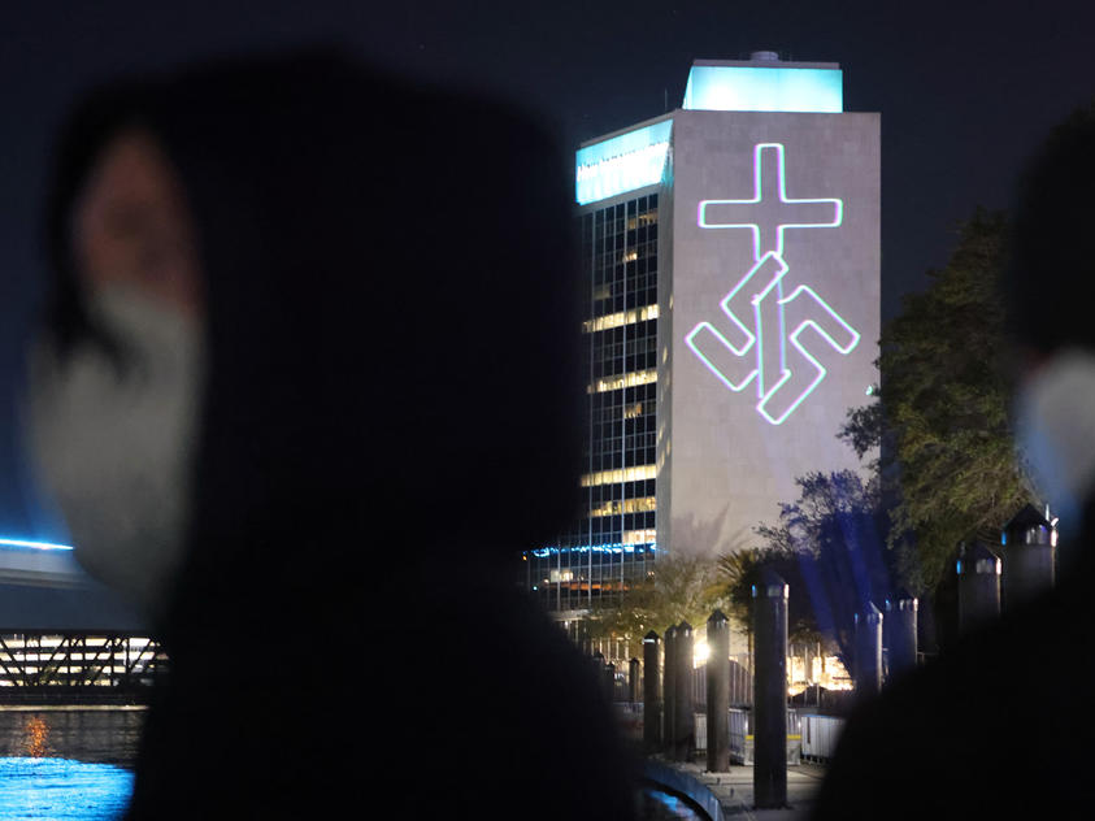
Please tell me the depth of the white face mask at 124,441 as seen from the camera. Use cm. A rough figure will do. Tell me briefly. The range from the camera to the white face mask at 124,441 is 112 centimeters.
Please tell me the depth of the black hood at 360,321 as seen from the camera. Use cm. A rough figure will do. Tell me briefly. The range from the camera to the black hood at 360,321 is 112 centimeters.
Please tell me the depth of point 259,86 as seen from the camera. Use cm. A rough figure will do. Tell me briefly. The range from the camera to point 259,86 is 112 centimeters.
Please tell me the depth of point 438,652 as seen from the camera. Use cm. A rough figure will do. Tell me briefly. The range from the camera to point 438,652 is 112 centimeters.
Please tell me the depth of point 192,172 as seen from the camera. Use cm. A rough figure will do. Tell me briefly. The range from the camera to point 192,172 is 112 centimeters.
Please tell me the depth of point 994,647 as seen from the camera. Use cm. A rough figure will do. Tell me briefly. The range from the camera to point 994,647 is 112 centimeters.
